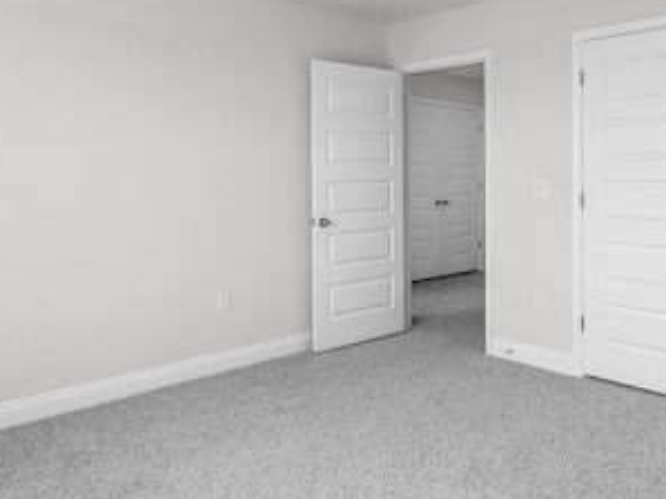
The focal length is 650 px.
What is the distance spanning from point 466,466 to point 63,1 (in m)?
3.10

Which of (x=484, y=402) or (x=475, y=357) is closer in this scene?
(x=484, y=402)

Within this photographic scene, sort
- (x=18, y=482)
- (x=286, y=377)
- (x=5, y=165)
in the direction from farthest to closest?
(x=286, y=377)
(x=5, y=165)
(x=18, y=482)

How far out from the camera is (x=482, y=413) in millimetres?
3422

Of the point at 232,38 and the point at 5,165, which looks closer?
the point at 5,165

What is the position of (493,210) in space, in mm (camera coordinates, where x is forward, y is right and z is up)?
(4391, 1119, 274)

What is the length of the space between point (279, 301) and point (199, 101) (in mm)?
1458

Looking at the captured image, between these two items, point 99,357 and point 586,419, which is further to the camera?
point 99,357

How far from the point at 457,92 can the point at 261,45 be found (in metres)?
3.99

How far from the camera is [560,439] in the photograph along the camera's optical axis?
3035mm

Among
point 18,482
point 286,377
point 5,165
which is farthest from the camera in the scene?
point 286,377

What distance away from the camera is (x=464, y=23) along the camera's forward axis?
446cm

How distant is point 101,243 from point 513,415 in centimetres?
244

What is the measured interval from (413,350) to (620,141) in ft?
6.68

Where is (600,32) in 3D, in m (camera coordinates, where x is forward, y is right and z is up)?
(3.64, 1.60, 1.30)

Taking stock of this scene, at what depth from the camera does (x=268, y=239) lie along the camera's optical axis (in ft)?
15.0

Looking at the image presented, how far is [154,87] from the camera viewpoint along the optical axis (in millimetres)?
3947

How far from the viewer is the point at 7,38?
3432mm

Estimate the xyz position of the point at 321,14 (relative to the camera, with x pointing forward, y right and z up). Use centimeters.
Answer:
(469, -7, 173)

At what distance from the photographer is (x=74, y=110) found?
3.68 meters

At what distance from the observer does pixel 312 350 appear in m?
4.76

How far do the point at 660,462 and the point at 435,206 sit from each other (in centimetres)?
516

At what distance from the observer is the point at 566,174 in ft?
12.9
